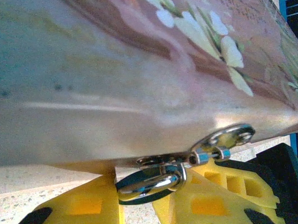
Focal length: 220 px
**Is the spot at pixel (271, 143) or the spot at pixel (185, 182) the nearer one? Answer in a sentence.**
Measured from the camera, the closer of the spot at pixel (271, 143) and the spot at pixel (185, 182) is the spot at pixel (185, 182).

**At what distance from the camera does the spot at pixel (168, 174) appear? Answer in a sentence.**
Looking through the camera, the spot at pixel (168, 174) is about 0.070 m away.

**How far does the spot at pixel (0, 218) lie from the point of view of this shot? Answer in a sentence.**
Relative to the camera, the spot at pixel (0, 218) sits at a depth of 0.150 m.

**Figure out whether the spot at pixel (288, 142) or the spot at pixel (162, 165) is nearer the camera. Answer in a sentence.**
In the comparison between the spot at pixel (162, 165) and the spot at pixel (288, 142), the closer to the camera is the spot at pixel (162, 165).

